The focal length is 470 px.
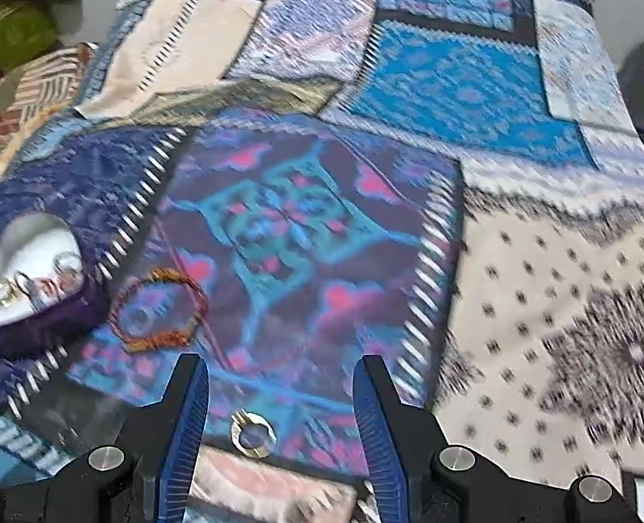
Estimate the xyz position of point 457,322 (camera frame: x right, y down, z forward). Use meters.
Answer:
(0.074, 0.033, 0.250)

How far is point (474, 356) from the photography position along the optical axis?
0.790ft

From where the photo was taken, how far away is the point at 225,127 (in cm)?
34.5

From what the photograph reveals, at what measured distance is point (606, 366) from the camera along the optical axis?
0.196m

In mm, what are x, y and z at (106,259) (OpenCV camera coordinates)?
(-144, -1, 293)

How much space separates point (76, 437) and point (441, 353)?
0.200 m

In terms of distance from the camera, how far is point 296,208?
28.5 centimetres

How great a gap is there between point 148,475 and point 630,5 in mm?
1642

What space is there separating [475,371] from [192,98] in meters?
0.425

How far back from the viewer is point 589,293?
0.236 metres

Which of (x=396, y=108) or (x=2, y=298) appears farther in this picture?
(x=396, y=108)

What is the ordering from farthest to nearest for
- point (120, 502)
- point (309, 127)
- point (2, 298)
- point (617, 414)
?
point (309, 127) → point (2, 298) → point (617, 414) → point (120, 502)

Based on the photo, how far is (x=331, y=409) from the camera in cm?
23.0

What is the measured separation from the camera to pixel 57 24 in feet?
4.894

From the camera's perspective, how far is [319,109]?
40.2 cm

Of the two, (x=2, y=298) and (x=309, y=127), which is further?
(x=309, y=127)

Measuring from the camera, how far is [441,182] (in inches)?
12.10

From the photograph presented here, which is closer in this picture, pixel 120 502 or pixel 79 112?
pixel 120 502

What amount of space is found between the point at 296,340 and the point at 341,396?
0.040 m

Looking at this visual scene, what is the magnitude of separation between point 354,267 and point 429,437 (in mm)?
179

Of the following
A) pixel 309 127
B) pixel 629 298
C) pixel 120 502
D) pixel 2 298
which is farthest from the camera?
pixel 309 127

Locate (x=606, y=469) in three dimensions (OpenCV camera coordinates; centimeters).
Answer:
(11.8, 8.4, 15.4)

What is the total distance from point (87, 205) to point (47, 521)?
30.5 cm
